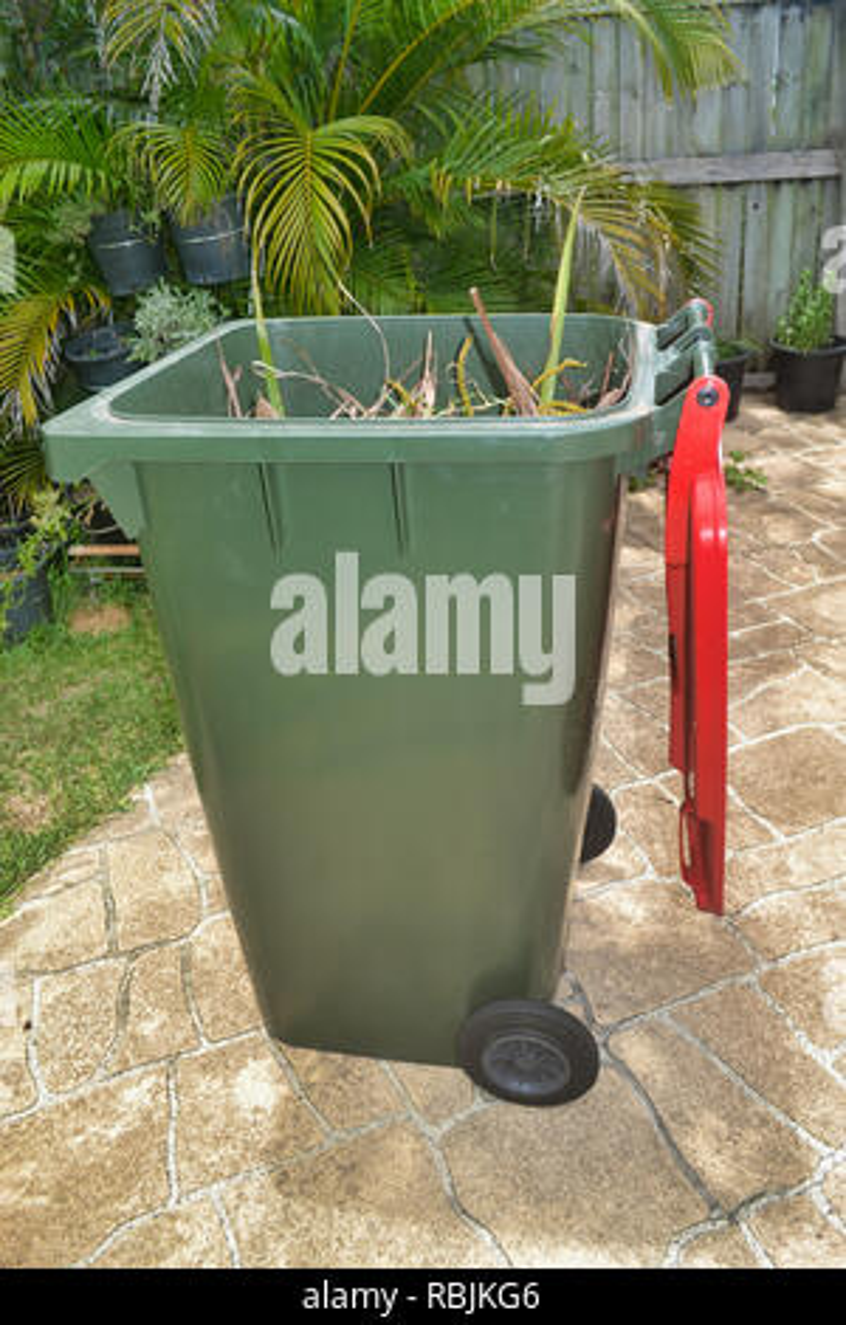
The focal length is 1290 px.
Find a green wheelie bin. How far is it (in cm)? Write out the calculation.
Pixel: (396, 663)
Edge pixels: (356, 319), (435, 1058)
Span in pixels = sqrt((435 - 356)**2 + (1058 - 319)**2) = 743 px
Physical span ~ 93.4 cm
Depth = focal length * physical span / span in pixels = 1290 * 93.4 / 743 = 162.2 cm
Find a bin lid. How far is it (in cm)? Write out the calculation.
Pixel: (700, 635)
Edge pixels: (695, 381), (700, 906)
Span in pixels = sqrt((700 - 695)**2 + (906 - 381)**2) = 525 px
Physical span ~ 65.9 cm
Depth = focal length * physical span / span in pixels = 1290 * 65.9 / 525 = 161.9 cm
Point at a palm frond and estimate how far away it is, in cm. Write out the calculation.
Pixel: (308, 193)
Edge pixels: (289, 100), (308, 308)
Span in pixels = sqrt((308 - 289)**2 + (308 - 100)**2) = 209 px
Physical span ~ 50.5 cm
Depth = focal length * physical span / span in pixels = 1290 * 50.5 / 209 = 311.7 cm
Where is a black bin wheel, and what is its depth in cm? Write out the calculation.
Pixel: (528, 1052)
Edge pixels: (461, 1036), (596, 1069)
Span in pixels = sqrt((596 - 461)**2 + (1069 - 1036)**2) = 139 px
Physical span ~ 20.0 cm
Depth = focal length * physical span / span in pixels = 1290 * 20.0 / 139 = 185.6 cm
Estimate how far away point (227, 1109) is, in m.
1.916
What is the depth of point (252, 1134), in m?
1.877
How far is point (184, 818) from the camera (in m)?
2.568
